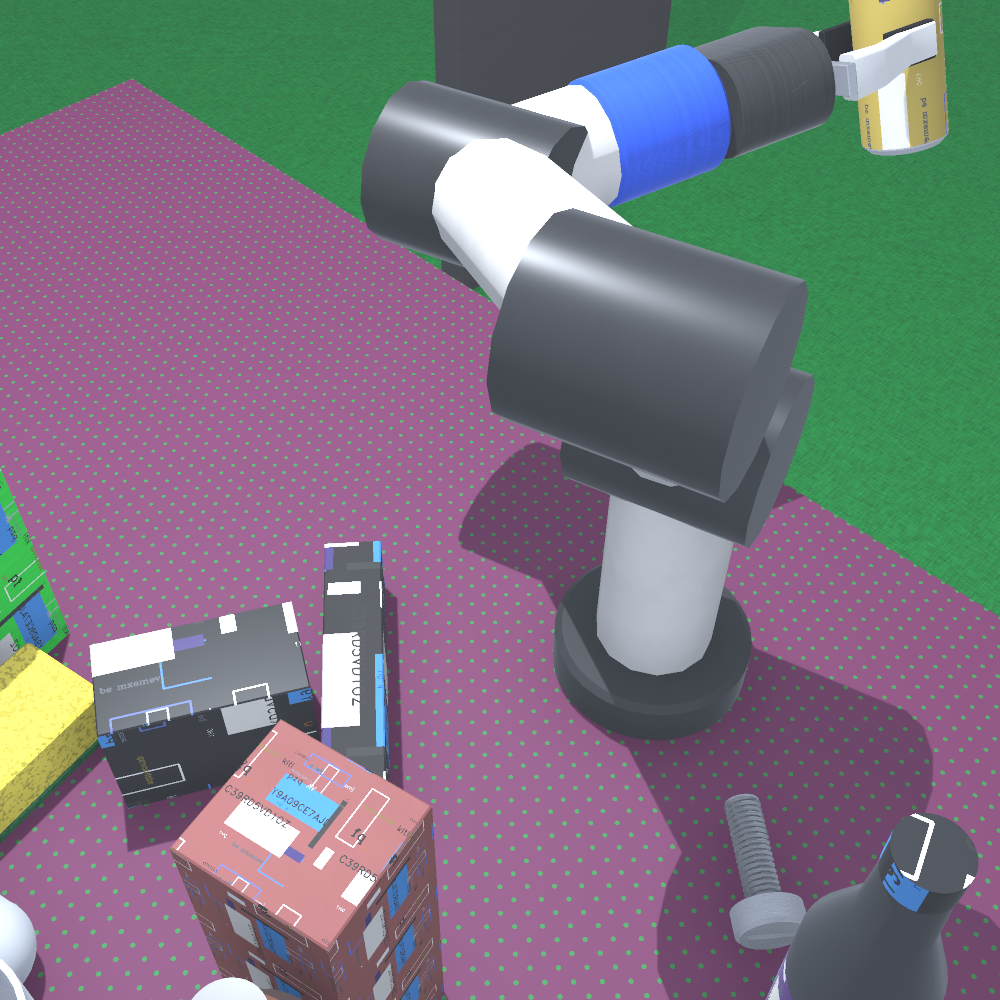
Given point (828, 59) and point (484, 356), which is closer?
point (828, 59)

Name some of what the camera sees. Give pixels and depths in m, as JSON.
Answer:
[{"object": "box", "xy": [197, 700], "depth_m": 0.645}]

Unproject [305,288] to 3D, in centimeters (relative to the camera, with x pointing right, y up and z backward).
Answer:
(-15.9, 17.3, -100.2)

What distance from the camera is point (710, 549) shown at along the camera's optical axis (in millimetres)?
632

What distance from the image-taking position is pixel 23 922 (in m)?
0.605

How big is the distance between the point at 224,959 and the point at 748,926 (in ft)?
0.843

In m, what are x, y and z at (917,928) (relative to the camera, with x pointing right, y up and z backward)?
(0.149, -0.153, -0.438)

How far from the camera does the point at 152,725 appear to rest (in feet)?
2.089

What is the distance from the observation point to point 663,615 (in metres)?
0.667

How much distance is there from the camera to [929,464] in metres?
2.126

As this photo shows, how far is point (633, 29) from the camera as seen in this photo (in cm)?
236.6

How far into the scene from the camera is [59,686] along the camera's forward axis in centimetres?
69.4

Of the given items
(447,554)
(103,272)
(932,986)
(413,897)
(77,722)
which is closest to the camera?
(932,986)

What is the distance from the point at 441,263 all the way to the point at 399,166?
5.910 feet

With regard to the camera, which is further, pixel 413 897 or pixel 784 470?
pixel 784 470

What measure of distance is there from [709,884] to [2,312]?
698mm

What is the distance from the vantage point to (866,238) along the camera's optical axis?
8.424ft

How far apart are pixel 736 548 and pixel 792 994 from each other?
0.360m
